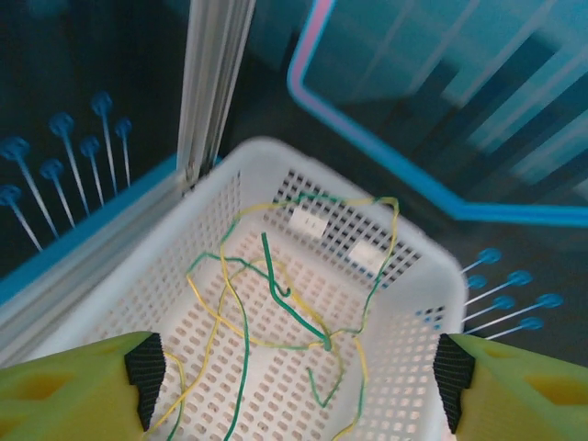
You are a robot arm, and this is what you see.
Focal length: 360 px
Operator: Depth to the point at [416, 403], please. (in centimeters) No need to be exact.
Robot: It's 28 centimeters away.
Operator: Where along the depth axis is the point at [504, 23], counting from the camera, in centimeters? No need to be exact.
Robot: Somewhere near 24 centimeters.
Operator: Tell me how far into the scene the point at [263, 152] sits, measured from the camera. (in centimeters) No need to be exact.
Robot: 37 centimeters or so.
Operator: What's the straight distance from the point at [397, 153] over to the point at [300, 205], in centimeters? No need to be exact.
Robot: I'd say 12 centimeters.
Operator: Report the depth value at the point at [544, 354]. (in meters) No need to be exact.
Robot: It's about 0.40 meters away.
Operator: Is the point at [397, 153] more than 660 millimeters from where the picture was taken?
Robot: no
